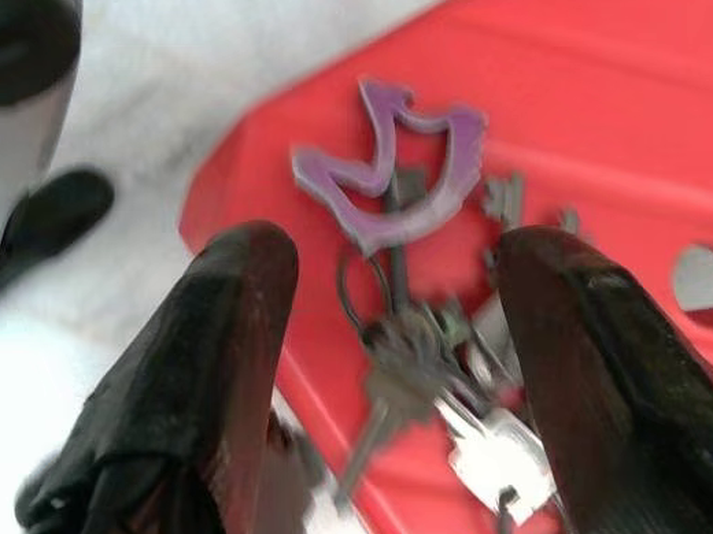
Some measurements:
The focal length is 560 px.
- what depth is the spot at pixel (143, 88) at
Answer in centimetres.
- 60.6 cm from the camera.
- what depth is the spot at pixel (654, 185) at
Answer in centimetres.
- 16.1 cm from the camera.
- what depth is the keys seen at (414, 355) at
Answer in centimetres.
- 13.9 cm from the camera.
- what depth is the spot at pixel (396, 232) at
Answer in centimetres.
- 14.5 cm from the camera.
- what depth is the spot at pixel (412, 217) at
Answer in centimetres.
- 14.7 cm from the camera.
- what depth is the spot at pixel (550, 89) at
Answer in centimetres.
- 16.3 cm from the camera.
